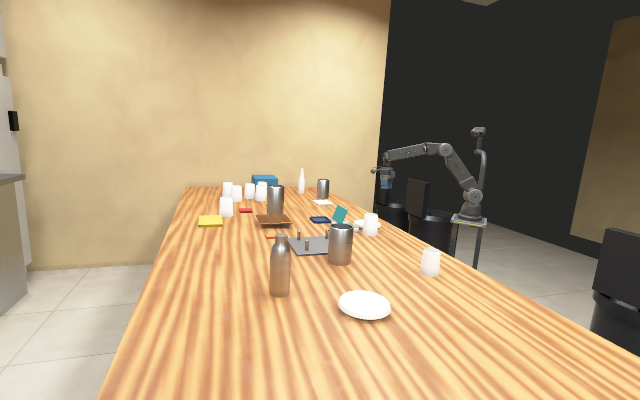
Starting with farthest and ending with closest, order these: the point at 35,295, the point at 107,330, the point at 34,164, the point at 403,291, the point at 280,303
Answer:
the point at 34,164
the point at 35,295
the point at 107,330
the point at 403,291
the point at 280,303

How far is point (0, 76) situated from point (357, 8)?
3083 millimetres

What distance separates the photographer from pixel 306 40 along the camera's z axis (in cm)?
333.1

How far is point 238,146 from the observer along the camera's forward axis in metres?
3.34

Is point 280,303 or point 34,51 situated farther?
point 34,51

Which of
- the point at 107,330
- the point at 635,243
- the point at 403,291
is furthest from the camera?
the point at 107,330

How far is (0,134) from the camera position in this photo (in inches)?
96.26

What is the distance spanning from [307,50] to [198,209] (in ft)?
6.52

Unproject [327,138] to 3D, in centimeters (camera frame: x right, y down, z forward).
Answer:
(8.1, -66.4, 360.2)

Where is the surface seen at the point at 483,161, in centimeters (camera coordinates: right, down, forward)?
(103.2, -24.3, 210.8)

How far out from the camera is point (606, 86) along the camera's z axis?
484.5 centimetres

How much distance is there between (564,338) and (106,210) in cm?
344.1

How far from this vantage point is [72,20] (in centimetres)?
273.9

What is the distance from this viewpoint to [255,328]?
0.99 meters

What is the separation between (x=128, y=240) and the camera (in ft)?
10.51

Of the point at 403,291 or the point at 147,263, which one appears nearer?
the point at 403,291

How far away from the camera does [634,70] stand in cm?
452.4

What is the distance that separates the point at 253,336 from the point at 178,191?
2.63 meters

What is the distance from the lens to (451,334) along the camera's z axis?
3.338 ft

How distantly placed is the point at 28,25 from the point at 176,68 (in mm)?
1103

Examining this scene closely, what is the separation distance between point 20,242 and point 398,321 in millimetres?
2929

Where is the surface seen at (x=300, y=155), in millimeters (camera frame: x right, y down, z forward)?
(-207, -473, 3549)

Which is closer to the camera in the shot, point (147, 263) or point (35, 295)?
point (35, 295)
